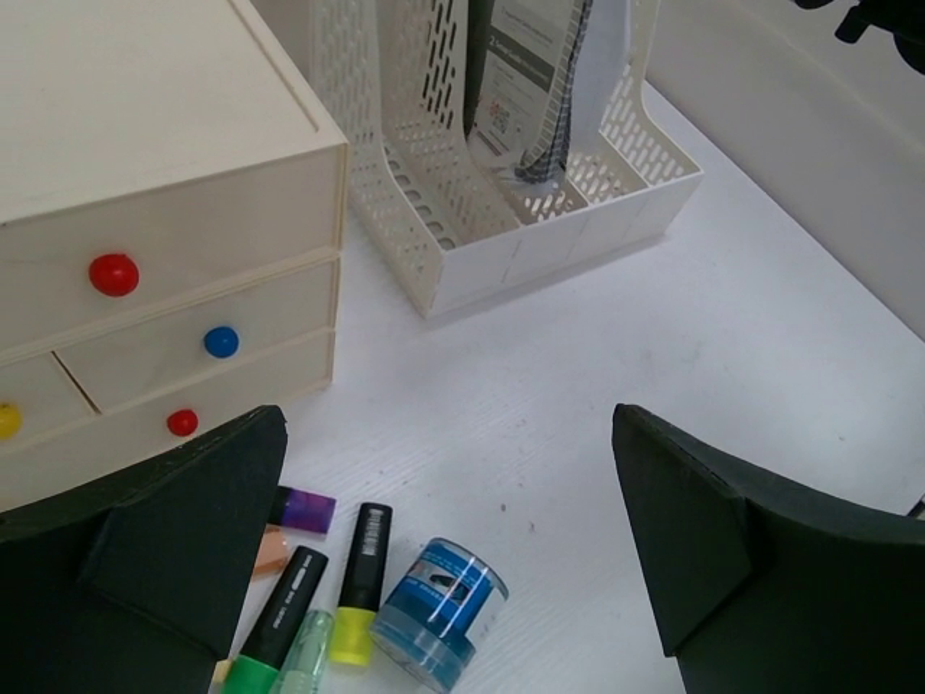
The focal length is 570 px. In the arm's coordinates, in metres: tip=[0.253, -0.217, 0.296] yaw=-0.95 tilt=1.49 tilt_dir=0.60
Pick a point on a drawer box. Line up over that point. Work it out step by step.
Drawer box: pixel (126, 437)
Spot straight below the gripper: (368, 607)
Error right in the image ~ -0.165 m
Error up in the image ~ 0.089 m
Image right, in the arm's axes = (cos(yaw), sin(yaw)) = (cos(-0.95), sin(-0.95)) = (0.582, -0.813)
Image up, in the arm's axes = (-sin(yaw), cos(yaw)) = (0.813, 0.582)
Move = error right * image right + error up * image up = -0.165 * (0.582, -0.813) + 0.089 * (0.813, 0.582) = (-0.024, 0.186) m
Target = tip + move = (0.253, -0.217) + (-0.024, 0.186) = (0.229, -0.031) m
Distance to move = sqrt((-0.024)**2 + 0.186**2) = 0.188 m
Lined up already (within 0.02 m)? 0.188 >= 0.02, so no
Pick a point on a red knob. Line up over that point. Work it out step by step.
Red knob: pixel (113, 271)
Spot straight below the gripper: (368, 607)
Error right in the image ~ -0.132 m
Error up in the image ~ 0.094 m
Image right, in the arm's axes = (cos(yaw), sin(yaw)) = (cos(-0.95), sin(-0.95)) = (0.582, -0.813)
Image up, in the arm's axes = (-sin(yaw), cos(yaw)) = (0.813, 0.582)
Move = error right * image right + error up * image up = -0.132 * (0.582, -0.813) + 0.094 * (0.813, 0.582) = (0.000, 0.162) m
Target = tip + move = (0.253, -0.217) + (0.000, 0.162) = (0.253, -0.055) m
Distance to move = sqrt(0.000**2 + 0.162**2) = 0.162 m
Lined up already (within 0.02 m)? 0.162 >= 0.02, so no
